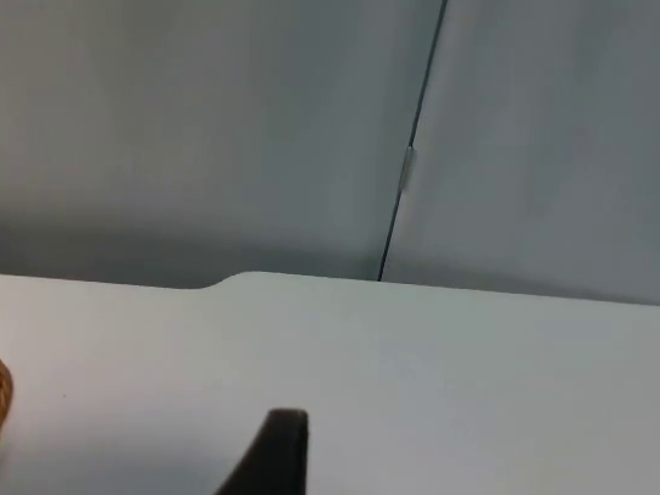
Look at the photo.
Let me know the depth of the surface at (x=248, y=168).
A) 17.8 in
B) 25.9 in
B
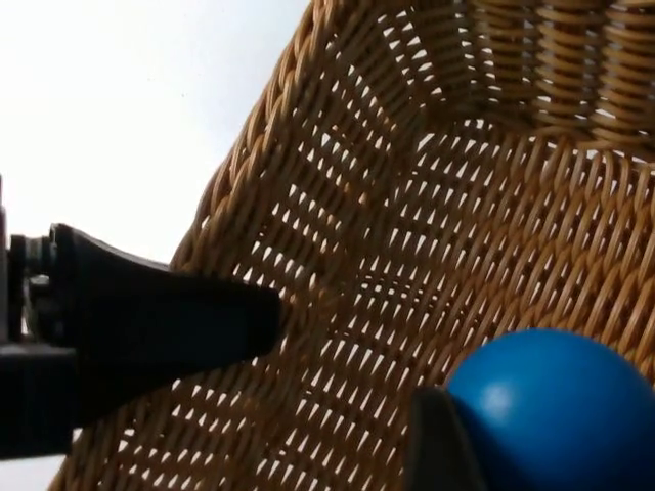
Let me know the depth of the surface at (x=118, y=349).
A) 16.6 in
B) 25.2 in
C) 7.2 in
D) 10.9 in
C
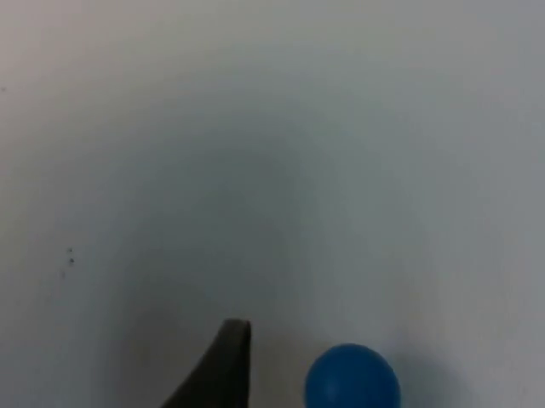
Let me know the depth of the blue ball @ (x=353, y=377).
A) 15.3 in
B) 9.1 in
B
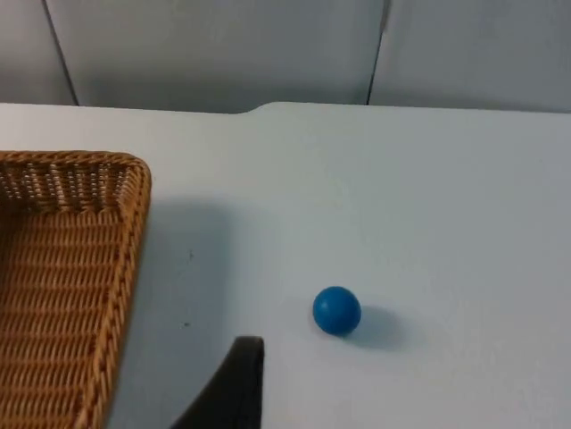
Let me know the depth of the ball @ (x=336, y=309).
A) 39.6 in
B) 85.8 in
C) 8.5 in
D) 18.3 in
D
